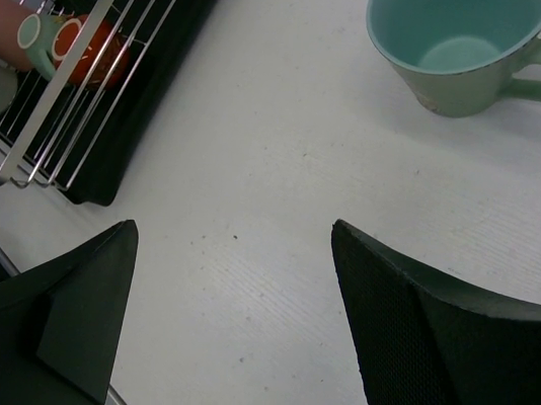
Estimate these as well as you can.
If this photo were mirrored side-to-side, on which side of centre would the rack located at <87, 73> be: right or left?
right
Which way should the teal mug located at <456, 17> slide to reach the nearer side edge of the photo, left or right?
right
